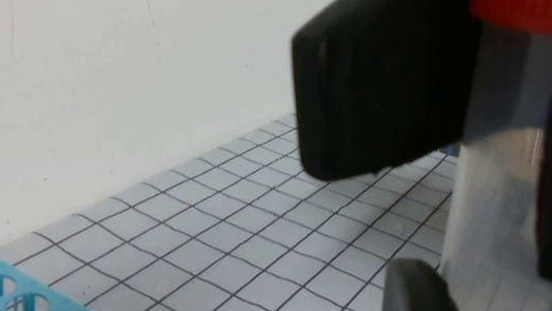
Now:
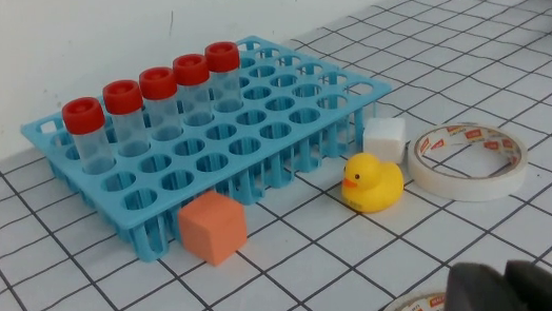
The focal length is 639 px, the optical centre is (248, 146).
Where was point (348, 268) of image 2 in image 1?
out of view
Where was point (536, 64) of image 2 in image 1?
[348, 294]
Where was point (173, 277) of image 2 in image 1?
out of view
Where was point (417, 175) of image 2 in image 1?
out of view
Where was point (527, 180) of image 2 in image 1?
out of view
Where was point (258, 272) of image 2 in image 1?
out of view
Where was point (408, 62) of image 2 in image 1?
[195, 282]
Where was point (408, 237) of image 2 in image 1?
out of view
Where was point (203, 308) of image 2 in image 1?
out of view
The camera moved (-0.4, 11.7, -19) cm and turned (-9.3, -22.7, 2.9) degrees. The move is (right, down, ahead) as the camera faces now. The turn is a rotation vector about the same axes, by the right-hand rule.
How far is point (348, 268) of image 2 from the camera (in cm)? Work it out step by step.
Same point in image 1: out of view, so can't triangulate
Depth by eye ≈ 44.0 cm
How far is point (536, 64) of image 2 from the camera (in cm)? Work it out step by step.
Same point in image 1: (348, 294)
Lens distortion: small
Without the rotation = (348, 294) rotated by (9.3, 22.7, -2.9) degrees = (641, 188)
Shift in y = 188 − 64 = 124 px
Pixels from centre = 188 − 146 = 42 px
Depth = (focal length × move down − pixels from centre × move ahead) / shift = (639 × 11.7 − 42 × (-19)) / 124 = (7476.3 − (-798)) / 124 = 8274.3 / 124 = 66.7 cm
